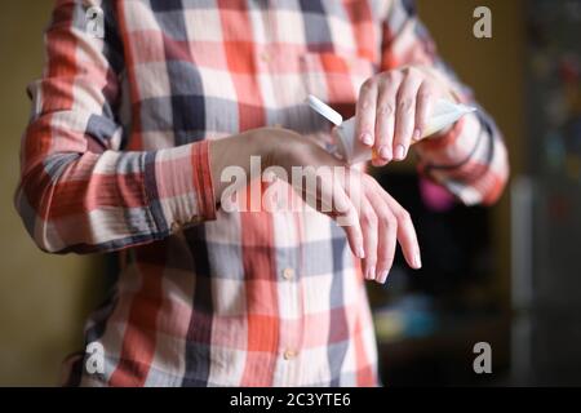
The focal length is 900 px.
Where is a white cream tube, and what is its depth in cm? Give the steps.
Pixel: (363, 150)
Opposite edges: (333, 133), (475, 110)
Span in pixels = sqrt((475 - 333)^2 + (133 - 110)^2) = 144 px
Actual span: about 13.0 cm
Distance from the camera = focal length * actual span / span in pixels = 900 * 13.0 / 144 = 81.2 cm
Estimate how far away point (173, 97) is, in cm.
92.4
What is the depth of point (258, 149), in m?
0.816
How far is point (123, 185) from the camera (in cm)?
84.7
